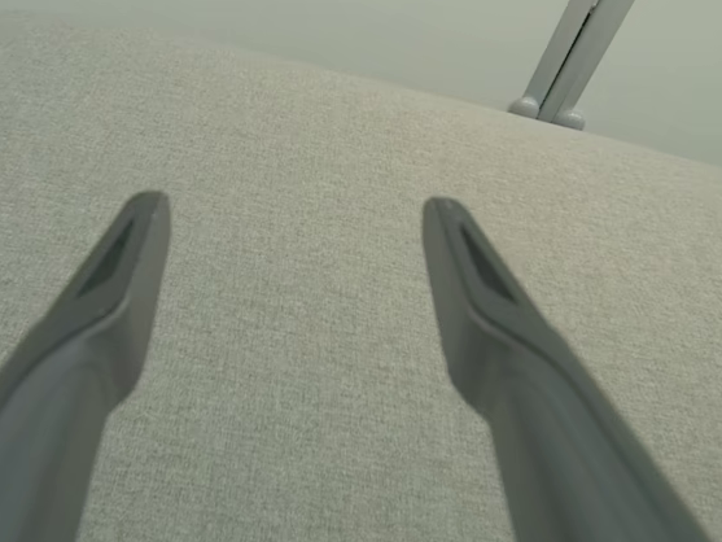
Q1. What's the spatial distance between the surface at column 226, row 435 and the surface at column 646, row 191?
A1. 361 millimeters.

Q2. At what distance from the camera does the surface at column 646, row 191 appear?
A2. 472 millimeters.

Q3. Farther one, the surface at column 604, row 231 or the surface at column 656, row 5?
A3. The surface at column 656, row 5.

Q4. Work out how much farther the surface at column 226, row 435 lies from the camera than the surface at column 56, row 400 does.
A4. 176 millimeters.

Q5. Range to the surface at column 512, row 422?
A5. 78 millimeters.

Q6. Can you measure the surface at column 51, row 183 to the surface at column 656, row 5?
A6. 780 millimeters.

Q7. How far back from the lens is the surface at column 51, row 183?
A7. 304 millimeters.

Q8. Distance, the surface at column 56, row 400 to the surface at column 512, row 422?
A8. 51 millimeters.

